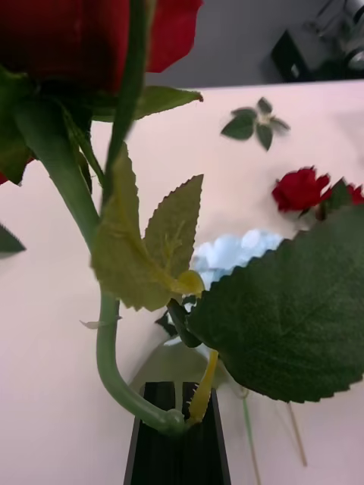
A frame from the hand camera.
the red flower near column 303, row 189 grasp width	6.2 centimeters
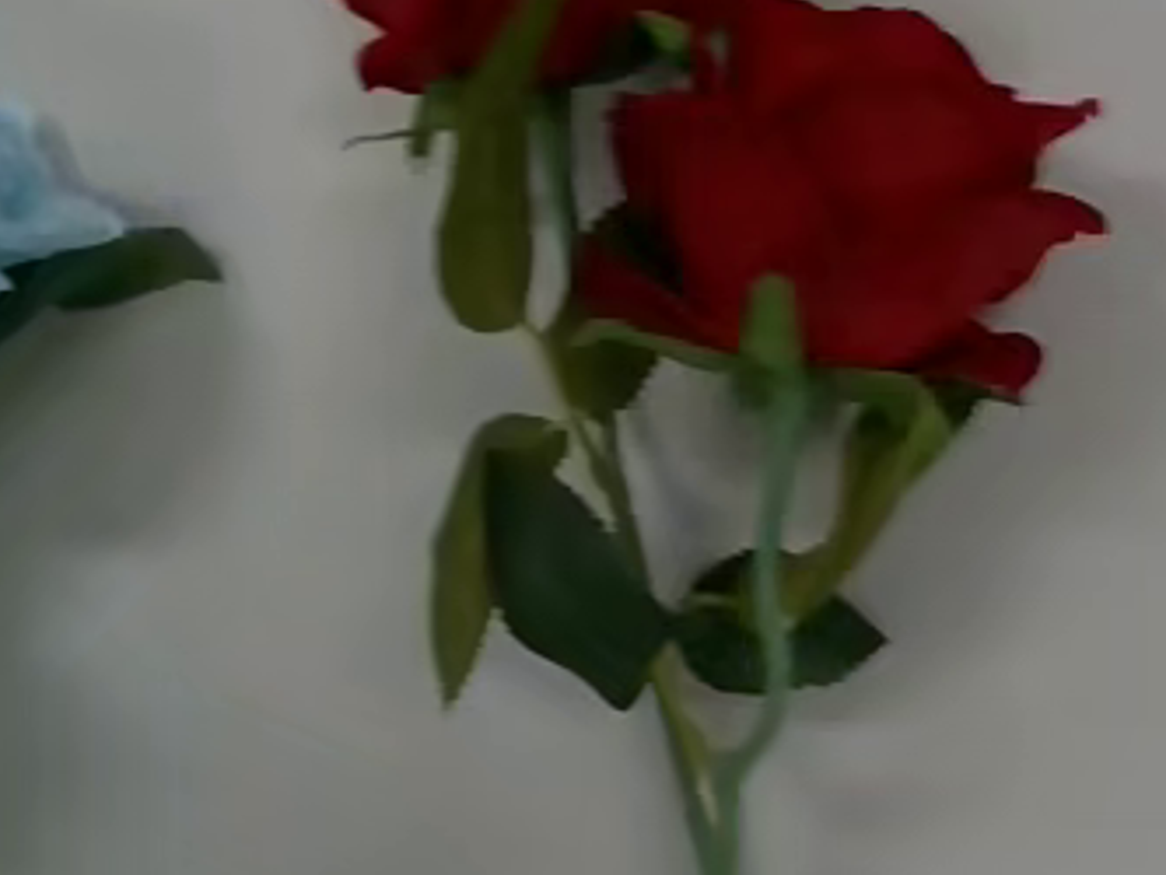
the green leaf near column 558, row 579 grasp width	2.6 centimeters
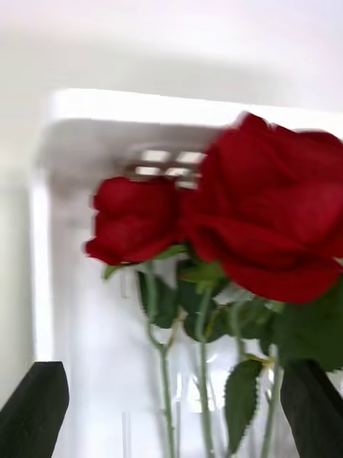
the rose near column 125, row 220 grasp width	5.9 centimeters
